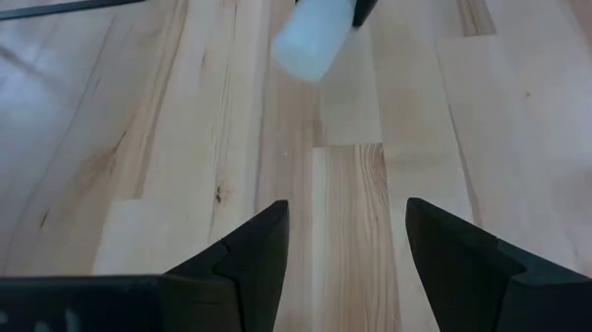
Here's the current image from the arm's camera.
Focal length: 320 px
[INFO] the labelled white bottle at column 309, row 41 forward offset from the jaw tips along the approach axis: 8.5 centimetres
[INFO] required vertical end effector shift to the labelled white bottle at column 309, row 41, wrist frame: 5.6 centimetres up
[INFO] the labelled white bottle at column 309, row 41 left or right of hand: left
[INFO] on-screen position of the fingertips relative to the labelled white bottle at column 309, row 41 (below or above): below
